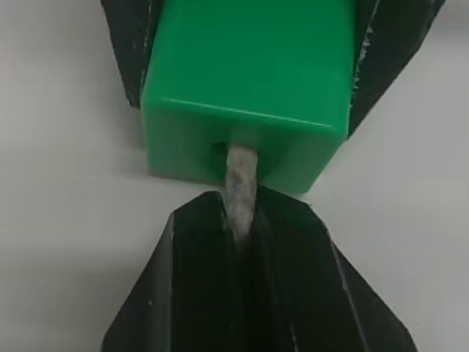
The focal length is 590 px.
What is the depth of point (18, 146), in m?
0.11
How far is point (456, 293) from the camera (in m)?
0.10
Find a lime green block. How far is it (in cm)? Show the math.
Position in the image: (252, 54)
Edges: (153, 52), (351, 81)
Size in the image = sqrt((351 - 153)**2 + (81 - 52)**2) = 200 px
Actual size ~ 2.8 cm
Distance from the camera = focal length * actual size / size in the image = 590 * 2.8 / 200 = 8.3 cm
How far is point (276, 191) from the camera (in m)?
0.10
